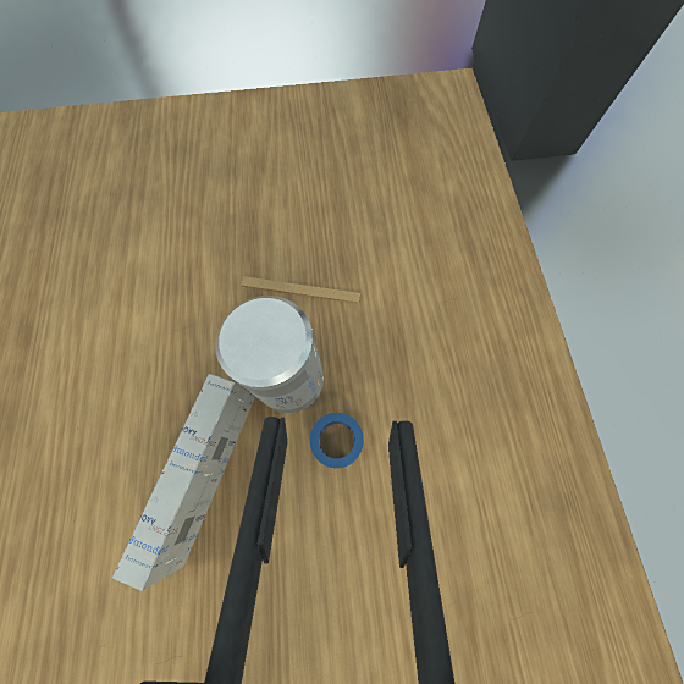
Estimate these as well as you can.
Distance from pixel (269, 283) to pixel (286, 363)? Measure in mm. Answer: 177
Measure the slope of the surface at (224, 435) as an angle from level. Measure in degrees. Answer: 90
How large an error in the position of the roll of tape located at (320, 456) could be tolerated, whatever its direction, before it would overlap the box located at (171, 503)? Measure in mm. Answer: 65
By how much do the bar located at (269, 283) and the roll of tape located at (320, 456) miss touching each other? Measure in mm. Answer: 119
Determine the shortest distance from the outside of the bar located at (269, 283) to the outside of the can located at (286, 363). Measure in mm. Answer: 60
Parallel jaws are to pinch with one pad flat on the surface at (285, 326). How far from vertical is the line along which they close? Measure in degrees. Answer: 0
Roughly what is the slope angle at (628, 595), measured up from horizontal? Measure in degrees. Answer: 0
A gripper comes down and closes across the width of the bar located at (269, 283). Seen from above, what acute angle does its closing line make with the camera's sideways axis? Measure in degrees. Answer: 77
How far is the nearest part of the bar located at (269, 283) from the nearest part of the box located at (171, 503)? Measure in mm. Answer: 112
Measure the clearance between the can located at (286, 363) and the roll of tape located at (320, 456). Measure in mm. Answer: 18
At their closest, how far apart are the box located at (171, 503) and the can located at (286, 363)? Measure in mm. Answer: 5
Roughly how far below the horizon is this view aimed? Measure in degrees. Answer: 70
